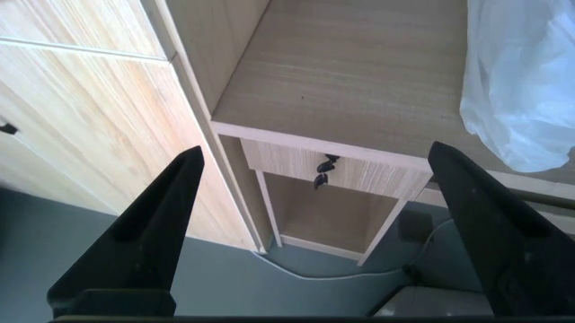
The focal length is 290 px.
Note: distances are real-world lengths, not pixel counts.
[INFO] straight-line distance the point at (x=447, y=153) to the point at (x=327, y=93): 342 mm
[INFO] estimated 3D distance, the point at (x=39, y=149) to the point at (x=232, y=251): 651 mm
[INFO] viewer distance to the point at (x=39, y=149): 642 mm
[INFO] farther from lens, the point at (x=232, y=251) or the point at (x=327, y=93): the point at (x=232, y=251)
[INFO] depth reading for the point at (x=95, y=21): 295 mm
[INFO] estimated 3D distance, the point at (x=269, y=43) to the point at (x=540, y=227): 492 mm
